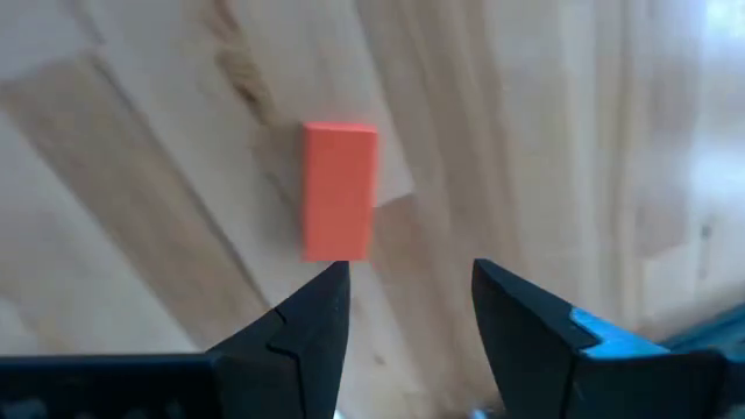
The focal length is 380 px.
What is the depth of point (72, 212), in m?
0.15
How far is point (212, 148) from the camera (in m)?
0.16
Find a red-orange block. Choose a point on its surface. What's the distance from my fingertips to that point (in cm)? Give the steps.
Where the fingertips would meet: at (416, 275), depth: about 10.9 cm
Red-orange block: at (340, 143), depth: about 15.4 cm
Ahead = object depth - fingertip depth = 15.4 - 10.9 = 4.5 cm
Right of the fingertips: about -2.7 cm
Down from the fingertips: about -4.6 cm
Total distance = sqrt(ahead^2 + right^2 + down^2) = sqrt(4.5^2 + (-2.7)^2 + (-4.6)^2) = 7.0 cm
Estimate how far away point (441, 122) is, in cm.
17.7
